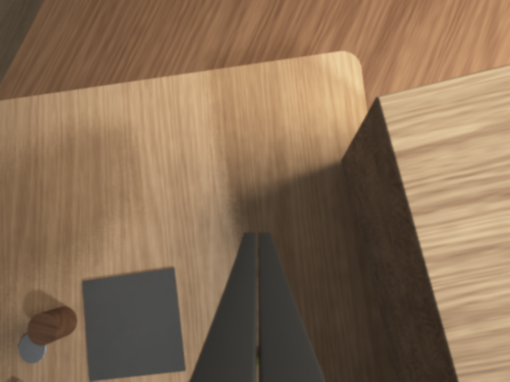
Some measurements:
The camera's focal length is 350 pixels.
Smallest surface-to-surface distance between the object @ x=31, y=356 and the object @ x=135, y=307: 1.4 inches
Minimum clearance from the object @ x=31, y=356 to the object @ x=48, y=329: 0.3 inches
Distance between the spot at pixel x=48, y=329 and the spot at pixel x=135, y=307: 2.4 inches
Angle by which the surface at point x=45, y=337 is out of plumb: 90°
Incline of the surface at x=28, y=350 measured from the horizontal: 0°
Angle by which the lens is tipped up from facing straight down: 10°
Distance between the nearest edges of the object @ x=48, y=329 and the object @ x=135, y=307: 0.3 inches
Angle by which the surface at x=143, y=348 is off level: 0°
